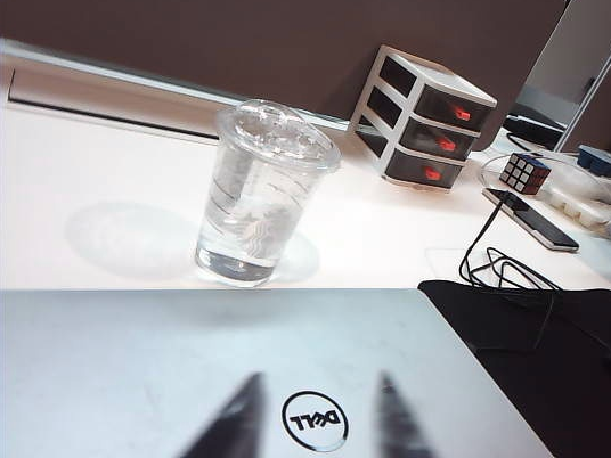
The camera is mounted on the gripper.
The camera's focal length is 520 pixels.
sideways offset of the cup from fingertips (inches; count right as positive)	-2.3
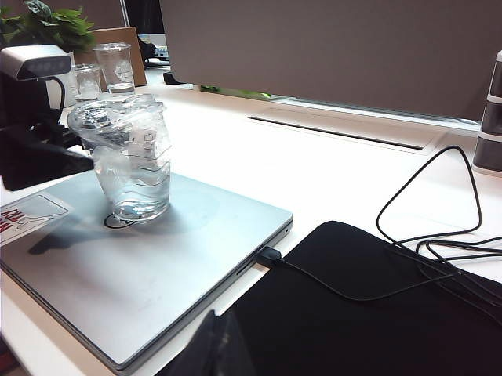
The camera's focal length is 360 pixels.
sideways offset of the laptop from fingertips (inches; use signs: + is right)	-4.3
